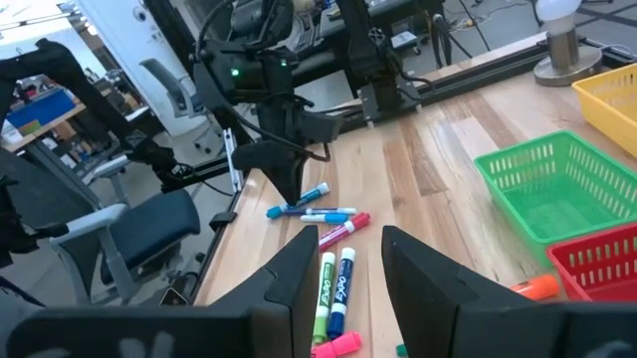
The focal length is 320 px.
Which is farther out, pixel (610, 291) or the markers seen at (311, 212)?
The markers seen at (311, 212)
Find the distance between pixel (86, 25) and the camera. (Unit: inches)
146 inches
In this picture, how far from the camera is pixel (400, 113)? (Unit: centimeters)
70 centimeters
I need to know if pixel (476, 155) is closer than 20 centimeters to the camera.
No
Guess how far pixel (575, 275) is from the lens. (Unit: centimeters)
28 centimeters
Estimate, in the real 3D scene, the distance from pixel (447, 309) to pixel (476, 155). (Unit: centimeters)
50 centimeters
